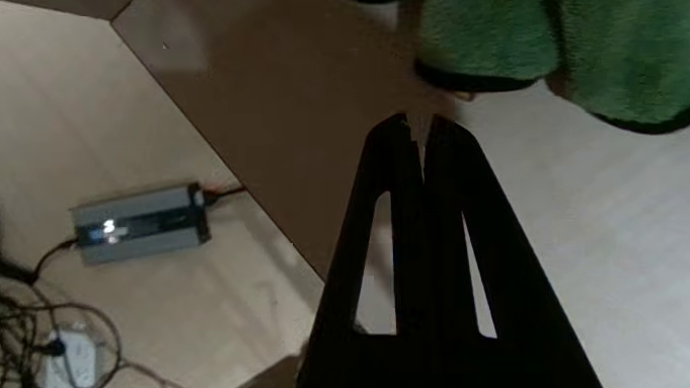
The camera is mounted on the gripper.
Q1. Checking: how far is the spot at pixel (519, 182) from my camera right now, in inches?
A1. It's about 10.4 in away.

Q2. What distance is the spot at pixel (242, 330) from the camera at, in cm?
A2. 109.5 cm from the camera.

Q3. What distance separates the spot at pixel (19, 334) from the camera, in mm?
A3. I'd say 1141 mm.

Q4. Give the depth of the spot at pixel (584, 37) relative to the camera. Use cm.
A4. Roughly 21.5 cm from the viewpoint.

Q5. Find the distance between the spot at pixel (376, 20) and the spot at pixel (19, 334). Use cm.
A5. Approximately 108.9 cm.

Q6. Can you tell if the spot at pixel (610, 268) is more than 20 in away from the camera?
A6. no

